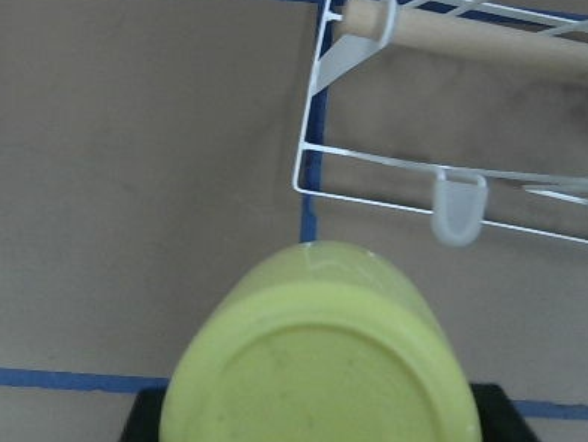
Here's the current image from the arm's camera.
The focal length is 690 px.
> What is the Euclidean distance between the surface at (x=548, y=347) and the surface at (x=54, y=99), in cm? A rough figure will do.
33 cm
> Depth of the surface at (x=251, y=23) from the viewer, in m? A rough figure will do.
0.40 m
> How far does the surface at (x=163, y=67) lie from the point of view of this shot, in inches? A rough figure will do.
16 in
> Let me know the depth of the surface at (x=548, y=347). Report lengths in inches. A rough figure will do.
17 in
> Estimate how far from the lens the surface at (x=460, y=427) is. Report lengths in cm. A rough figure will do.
13 cm
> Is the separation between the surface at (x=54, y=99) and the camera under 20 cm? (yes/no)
No
